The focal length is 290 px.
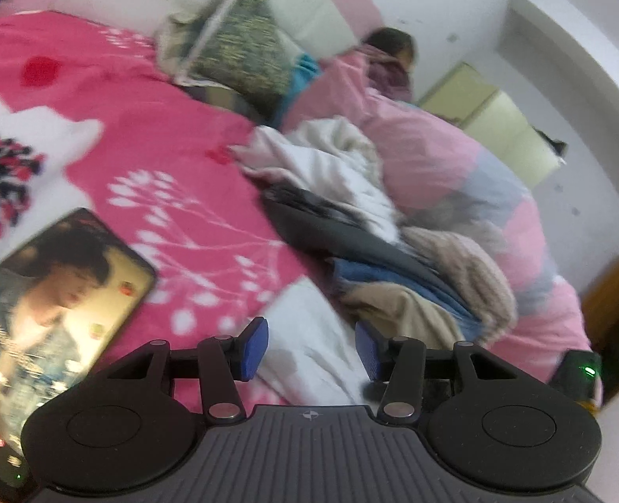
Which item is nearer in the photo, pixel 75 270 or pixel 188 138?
pixel 75 270

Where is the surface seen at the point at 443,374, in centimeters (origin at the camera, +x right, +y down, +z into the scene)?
(4.5, 4.1, 8.6)

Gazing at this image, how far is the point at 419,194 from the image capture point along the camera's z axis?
466 mm

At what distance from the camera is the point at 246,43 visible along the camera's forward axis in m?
0.39

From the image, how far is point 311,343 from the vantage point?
8.40 inches

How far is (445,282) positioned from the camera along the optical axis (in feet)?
1.14

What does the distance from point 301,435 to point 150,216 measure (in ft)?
0.55

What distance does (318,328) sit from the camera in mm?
234

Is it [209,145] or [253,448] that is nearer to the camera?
[253,448]

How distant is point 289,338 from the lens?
19.9 centimetres

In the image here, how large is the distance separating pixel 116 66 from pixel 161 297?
24.8 cm

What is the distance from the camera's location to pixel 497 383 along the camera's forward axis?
0.06 meters

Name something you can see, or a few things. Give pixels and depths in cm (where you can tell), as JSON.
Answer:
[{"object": "lit phone", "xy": [54, 312]}, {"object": "pink-and-grey quilt", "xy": [468, 170], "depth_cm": 42.6}, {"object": "pink bedspread", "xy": [165, 162], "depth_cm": 21.2}, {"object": "green cushion", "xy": [240, 55], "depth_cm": 38.9}]

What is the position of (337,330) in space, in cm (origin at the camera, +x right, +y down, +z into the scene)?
(2.5, 7.0, 25.4)

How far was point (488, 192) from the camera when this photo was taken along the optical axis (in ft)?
1.40

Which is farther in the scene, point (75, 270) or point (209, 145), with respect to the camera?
point (209, 145)

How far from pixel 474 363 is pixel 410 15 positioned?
121.1cm

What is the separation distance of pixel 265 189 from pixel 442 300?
0.24 m
